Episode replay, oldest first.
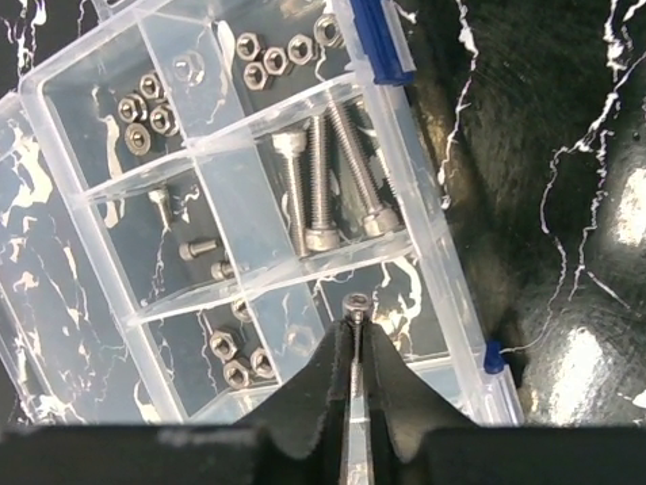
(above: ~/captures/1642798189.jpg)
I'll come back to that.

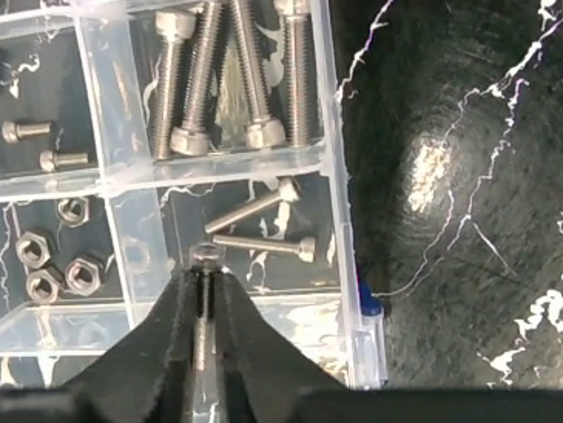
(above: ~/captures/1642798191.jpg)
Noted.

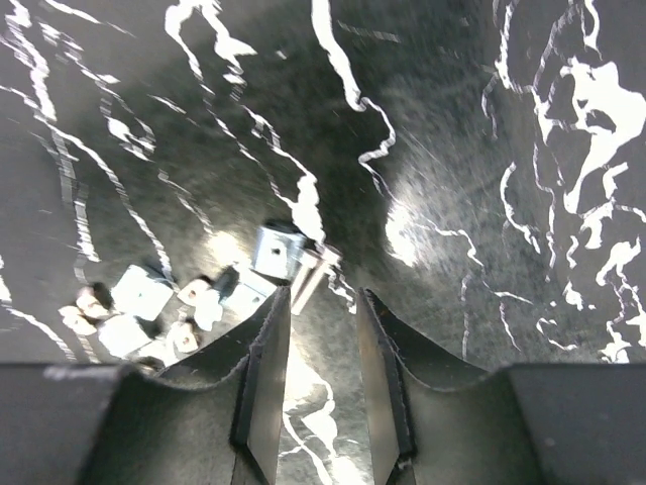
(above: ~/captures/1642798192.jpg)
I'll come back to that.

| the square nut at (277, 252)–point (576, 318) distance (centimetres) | 13.9 |
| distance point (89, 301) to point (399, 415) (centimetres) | 16.6 |
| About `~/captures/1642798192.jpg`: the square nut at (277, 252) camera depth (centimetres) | 17.1 |
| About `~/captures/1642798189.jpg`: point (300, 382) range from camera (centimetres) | 9.9 |
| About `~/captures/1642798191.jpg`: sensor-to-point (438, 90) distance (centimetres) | 18.9 |
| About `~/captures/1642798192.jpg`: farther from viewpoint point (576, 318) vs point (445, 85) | point (576, 318) |
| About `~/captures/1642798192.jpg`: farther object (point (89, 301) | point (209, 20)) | point (89, 301) |
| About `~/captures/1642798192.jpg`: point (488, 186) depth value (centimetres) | 16.3 |
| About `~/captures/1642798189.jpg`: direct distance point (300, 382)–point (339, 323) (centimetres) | 4.5 |
